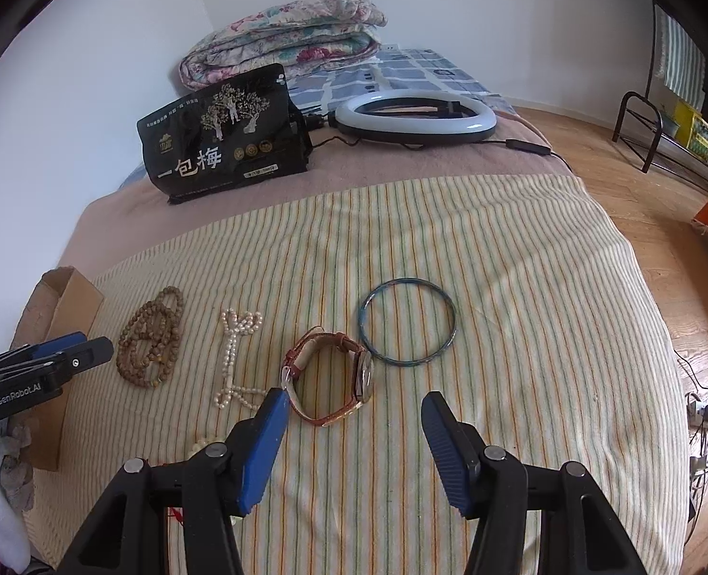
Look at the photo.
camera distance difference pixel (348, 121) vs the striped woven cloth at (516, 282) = 0.163 meters
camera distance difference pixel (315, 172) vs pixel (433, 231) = 0.102 meters
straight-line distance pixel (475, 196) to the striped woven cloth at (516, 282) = 0.110 meters
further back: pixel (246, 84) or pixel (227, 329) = Pixel (246, 84)
